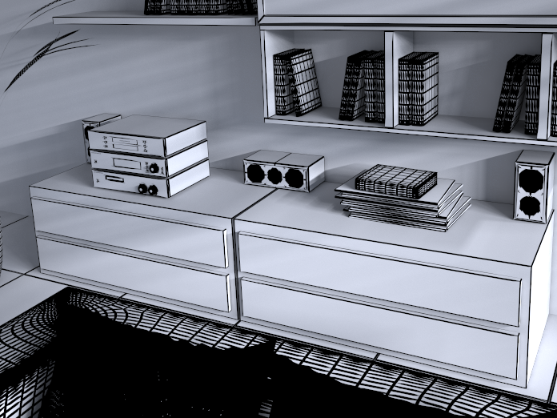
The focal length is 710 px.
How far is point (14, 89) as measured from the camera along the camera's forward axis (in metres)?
3.97

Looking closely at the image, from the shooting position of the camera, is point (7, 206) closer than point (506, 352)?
No

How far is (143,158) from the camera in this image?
3.07 metres

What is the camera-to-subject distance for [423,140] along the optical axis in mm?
2937

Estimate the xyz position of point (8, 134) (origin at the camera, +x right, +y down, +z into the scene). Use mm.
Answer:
(-1592, -435, 4120)

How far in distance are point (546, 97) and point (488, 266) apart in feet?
1.99

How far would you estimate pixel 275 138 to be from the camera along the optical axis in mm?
3268

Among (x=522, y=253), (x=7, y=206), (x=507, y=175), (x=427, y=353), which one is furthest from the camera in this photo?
(x=7, y=206)

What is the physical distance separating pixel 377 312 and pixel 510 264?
20.6 inches

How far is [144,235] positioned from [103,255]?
0.28m

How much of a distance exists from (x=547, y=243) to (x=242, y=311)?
3.98 ft

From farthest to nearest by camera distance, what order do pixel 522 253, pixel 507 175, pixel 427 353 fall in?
pixel 507 175, pixel 427 353, pixel 522 253

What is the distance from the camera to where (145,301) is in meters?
3.19

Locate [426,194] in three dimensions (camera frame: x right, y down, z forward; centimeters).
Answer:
(56, -6, 270)

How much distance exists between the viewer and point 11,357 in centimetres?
176

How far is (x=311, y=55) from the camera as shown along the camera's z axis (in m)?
3.01

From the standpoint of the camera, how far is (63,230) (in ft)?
10.8

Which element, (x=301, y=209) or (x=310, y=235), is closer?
(x=310, y=235)

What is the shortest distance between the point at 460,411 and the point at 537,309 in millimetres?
1206

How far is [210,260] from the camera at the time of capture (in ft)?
9.63

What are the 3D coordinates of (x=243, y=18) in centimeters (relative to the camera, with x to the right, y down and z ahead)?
(-14, -78, 282)

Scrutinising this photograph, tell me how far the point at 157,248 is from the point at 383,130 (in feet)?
3.59

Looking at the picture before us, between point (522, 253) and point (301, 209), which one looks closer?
point (522, 253)
